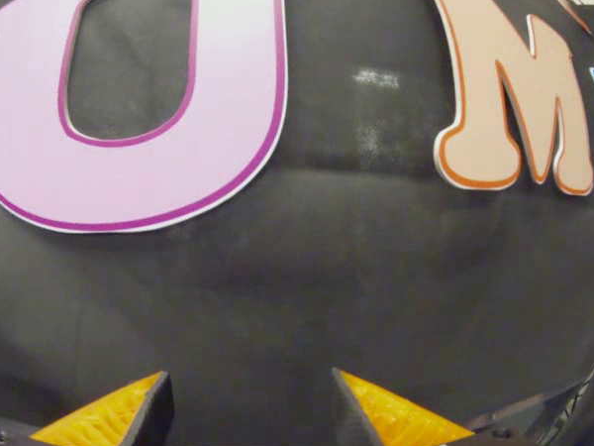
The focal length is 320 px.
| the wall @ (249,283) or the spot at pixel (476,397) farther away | The spot at pixel (476,397). |
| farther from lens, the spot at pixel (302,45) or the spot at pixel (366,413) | The spot at pixel (302,45). |
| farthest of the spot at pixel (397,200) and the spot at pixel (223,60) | The spot at pixel (397,200). |
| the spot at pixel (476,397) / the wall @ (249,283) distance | 35 cm. |
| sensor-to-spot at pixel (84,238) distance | 21 cm. |
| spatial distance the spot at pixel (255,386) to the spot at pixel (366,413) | 18 cm. |
